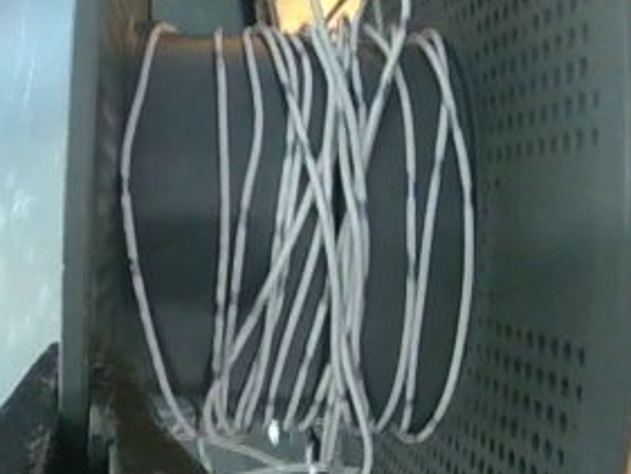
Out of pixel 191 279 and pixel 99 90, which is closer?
pixel 99 90

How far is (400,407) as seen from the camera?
0.17 metres

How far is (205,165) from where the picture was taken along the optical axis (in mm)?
154

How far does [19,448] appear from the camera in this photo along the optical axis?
9.9cm

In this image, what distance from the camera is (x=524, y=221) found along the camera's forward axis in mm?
147

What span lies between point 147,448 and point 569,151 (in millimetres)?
70

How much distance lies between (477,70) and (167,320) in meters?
0.07

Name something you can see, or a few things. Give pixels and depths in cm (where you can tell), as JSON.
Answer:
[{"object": "cables", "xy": [302, 221]}, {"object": "black perforated spool", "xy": [533, 52], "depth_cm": 14.8}]

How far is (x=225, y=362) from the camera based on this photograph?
0.522ft

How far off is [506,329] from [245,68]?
0.06 m

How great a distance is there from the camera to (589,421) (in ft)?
0.41

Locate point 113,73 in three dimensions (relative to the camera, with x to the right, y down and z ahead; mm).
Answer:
(-28, -22, 130)

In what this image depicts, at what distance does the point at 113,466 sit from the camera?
95 millimetres

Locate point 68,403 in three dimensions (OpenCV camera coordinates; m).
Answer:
(-0.029, 0.020, 0.112)

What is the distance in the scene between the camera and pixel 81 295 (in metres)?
0.11

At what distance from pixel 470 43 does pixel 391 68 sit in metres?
0.01

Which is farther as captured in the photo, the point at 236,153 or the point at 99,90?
the point at 236,153
